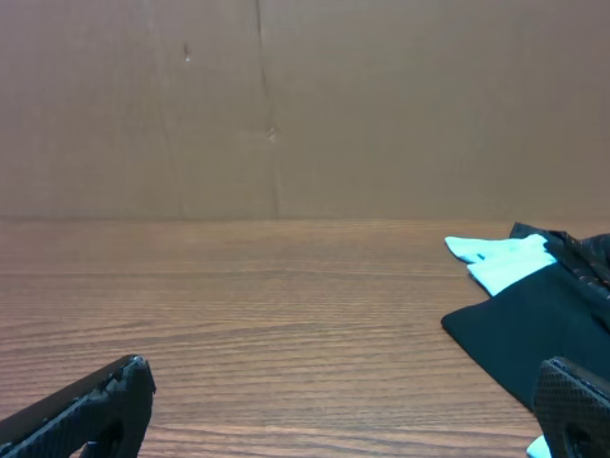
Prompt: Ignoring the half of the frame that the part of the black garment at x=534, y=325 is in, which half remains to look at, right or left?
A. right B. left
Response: B. left

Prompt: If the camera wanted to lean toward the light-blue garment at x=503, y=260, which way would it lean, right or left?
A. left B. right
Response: B. right

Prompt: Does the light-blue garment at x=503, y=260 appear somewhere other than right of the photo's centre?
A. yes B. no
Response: B. no

